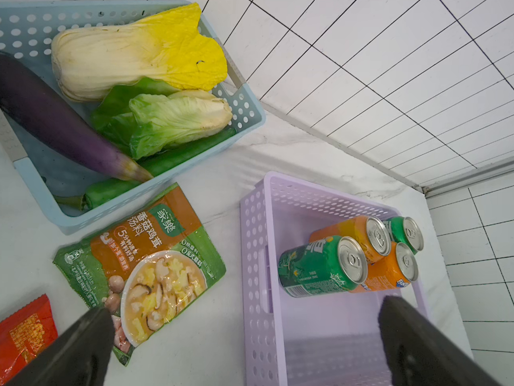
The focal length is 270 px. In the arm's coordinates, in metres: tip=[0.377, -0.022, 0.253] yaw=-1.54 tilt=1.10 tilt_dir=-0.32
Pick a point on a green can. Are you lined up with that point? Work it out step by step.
Green can: at (322, 266)
Going straight down, the gripper lands at: (98, 325)
Error right in the picture ≈ 0.227 m
Error up in the picture ≈ 0.059 m
Picture right, in the arm's axes = (cos(yaw), sin(yaw)) = (cos(-1.54), sin(-1.54)) = (0.031, -1.000)
Picture up, in the arm's axes = (-sin(yaw), cos(yaw)) = (1.000, 0.031)
Move = error right * picture right + error up * picture up = 0.227 * (0.031, -1.000) + 0.059 * (1.000, 0.031) = (0.066, -0.225) m
New position = tip + move = (0.377, -0.022) + (0.066, -0.225) = (0.443, -0.247) m
Distance to move = sqrt(0.066^2 + (-0.225)^2) = 0.234 m
Lined up (within 0.02 m)? 0.234 >= 0.02, so no
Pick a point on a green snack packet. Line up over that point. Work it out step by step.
Green snack packet: at (144, 266)
Going straight down, the gripper lands at: (98, 325)
Error right in the picture ≈ 0.034 m
Error up in the picture ≈ 0.053 m
Picture right, in the arm's axes = (cos(yaw), sin(yaw)) = (cos(-1.54), sin(-1.54)) = (0.031, -1.000)
Picture up, in the arm's axes = (-sin(yaw), cos(yaw)) = (1.000, 0.031)
Move = error right * picture right + error up * picture up = 0.034 * (0.031, -1.000) + 0.053 * (1.000, 0.031) = (0.054, -0.032) m
New position = tip + move = (0.377, -0.022) + (0.054, -0.032) = (0.431, -0.054) m
Distance to move = sqrt(0.054^2 + (-0.032)^2) = 0.063 m
Lined up already (within 0.02 m)? 0.063 >= 0.02, so no
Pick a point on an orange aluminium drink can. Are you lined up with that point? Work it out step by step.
Orange aluminium drink can: at (364, 228)
Going straight down, the gripper lands at: (98, 325)
Error right in the picture ≈ 0.305 m
Error up in the picture ≈ 0.113 m
Picture right, in the arm's axes = (cos(yaw), sin(yaw)) = (cos(-1.54), sin(-1.54)) = (0.031, -1.000)
Picture up, in the arm's axes = (-sin(yaw), cos(yaw)) = (1.000, 0.031)
Move = error right * picture right + error up * picture up = 0.305 * (0.031, -1.000) + 0.113 * (1.000, 0.031) = (0.122, -0.301) m
New position = tip + move = (0.377, -0.022) + (0.122, -0.301) = (0.499, -0.323) m
Distance to move = sqrt(0.122^2 + (-0.301)^2) = 0.325 m
Lined up (within 0.02 m)? 0.325 >= 0.02, so no
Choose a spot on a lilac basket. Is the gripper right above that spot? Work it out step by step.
Lilac basket: at (314, 356)
Going straight down, the gripper lands at: (98, 325)
Error right in the picture ≈ 0.302 m
Error up in the picture ≈ -0.035 m
Picture right, in the arm's axes = (cos(yaw), sin(yaw)) = (cos(-1.54), sin(-1.54)) = (0.031, -1.000)
Picture up, in the arm's axes = (-sin(yaw), cos(yaw)) = (1.000, 0.031)
Move = error right * picture right + error up * picture up = 0.302 * (0.031, -1.000) + (-0.035) * (1.000, 0.031) = (-0.026, -0.303) m
New position = tip + move = (0.377, -0.022) + (-0.026, -0.303) = (0.351, -0.325) m
Distance to move = sqrt((-0.026)^2 + (-0.303)^2) = 0.304 m
Lined up (within 0.02 m)? 0.304 >= 0.02, so no
